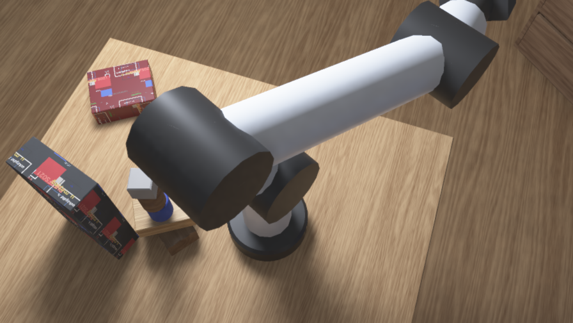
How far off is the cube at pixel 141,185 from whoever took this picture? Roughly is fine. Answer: 52 cm
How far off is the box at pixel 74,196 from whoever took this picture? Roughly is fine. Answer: 50 cm
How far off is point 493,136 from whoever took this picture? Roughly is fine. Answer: 152 cm
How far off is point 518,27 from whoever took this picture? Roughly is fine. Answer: 173 cm
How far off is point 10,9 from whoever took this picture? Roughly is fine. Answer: 175 cm
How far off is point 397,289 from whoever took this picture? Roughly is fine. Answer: 62 cm
